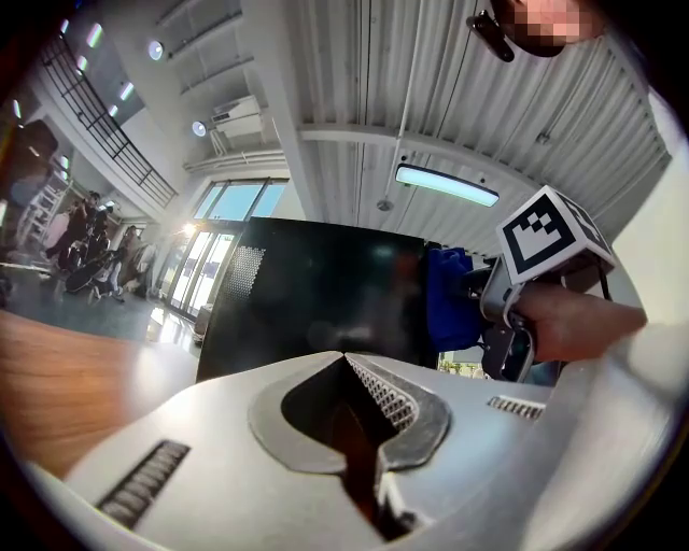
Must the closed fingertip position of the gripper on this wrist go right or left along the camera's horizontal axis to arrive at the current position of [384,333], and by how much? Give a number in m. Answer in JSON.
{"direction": "right", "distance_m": 0.053}

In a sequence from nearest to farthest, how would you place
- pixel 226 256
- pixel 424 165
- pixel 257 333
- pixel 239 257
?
pixel 257 333, pixel 239 257, pixel 424 165, pixel 226 256

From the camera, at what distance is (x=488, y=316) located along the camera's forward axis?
117 millimetres

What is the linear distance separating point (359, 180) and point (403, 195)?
2.157 ft

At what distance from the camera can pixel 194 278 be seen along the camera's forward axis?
10.822 ft

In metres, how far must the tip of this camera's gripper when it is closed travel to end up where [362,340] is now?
0.122

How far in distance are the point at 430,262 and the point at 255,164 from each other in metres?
5.835

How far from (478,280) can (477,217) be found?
287.8 centimetres

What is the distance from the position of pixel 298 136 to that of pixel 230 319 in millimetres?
1853

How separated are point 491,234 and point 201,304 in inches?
243.00

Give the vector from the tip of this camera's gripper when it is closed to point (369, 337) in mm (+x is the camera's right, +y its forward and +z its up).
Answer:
(30, 114, -40)

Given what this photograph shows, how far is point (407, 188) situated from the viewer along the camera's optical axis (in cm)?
197.9

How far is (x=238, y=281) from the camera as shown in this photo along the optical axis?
0.258m

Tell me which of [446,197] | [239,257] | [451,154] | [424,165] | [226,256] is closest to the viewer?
[239,257]

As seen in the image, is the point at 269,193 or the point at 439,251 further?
the point at 269,193

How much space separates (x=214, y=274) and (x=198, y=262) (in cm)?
79.0

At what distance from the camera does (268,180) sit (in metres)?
4.397

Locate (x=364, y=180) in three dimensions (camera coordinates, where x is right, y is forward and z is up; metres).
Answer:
(0.285, 2.005, 1.248)

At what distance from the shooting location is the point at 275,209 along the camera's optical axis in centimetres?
348.3

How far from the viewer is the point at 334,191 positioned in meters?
2.288

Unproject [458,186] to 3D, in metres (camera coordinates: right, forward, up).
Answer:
(1.206, 1.382, 0.907)

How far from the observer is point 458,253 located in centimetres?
21.7

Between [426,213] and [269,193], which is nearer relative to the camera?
[426,213]

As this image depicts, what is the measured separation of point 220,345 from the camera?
220 mm

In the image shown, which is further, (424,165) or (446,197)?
(446,197)

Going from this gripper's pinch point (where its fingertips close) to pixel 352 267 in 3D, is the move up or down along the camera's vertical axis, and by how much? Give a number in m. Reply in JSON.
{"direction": "up", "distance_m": 0.062}

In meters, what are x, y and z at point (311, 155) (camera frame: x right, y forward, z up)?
(-0.372, 1.661, 1.390)
